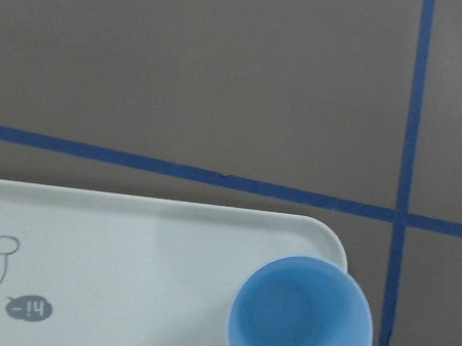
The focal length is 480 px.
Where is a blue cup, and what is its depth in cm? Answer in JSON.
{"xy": [300, 318], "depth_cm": 32.1}
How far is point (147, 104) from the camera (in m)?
0.34
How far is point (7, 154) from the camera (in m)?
0.33
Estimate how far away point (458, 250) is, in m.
0.35
